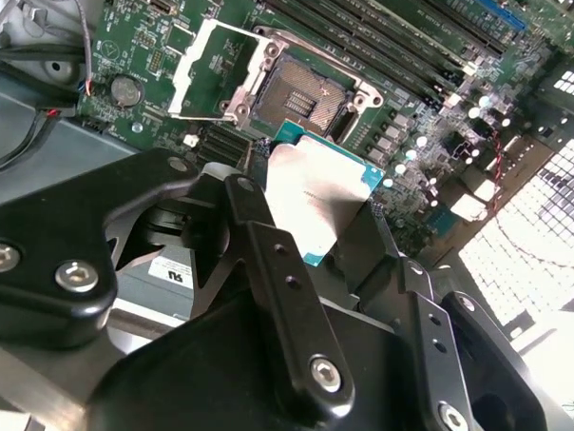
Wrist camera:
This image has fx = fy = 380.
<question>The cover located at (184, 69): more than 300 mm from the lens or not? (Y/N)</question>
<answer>N</answer>
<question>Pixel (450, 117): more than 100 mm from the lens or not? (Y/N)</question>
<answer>Y</answer>
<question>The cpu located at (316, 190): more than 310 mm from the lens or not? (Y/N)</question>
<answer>N</answer>
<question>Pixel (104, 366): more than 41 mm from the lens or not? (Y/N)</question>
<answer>Y</answer>
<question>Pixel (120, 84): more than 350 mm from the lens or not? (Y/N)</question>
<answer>N</answer>
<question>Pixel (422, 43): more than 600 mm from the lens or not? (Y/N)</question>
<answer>N</answer>
